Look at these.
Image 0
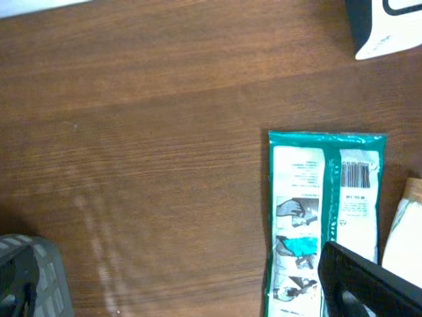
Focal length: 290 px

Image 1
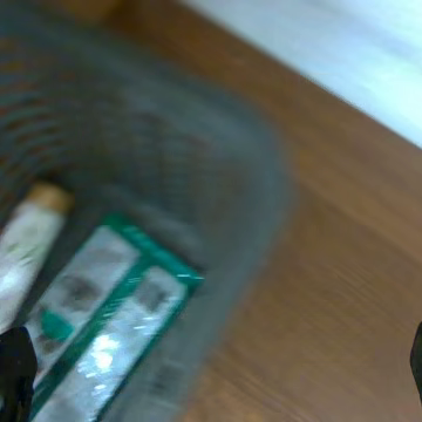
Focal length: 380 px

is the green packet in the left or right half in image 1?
left
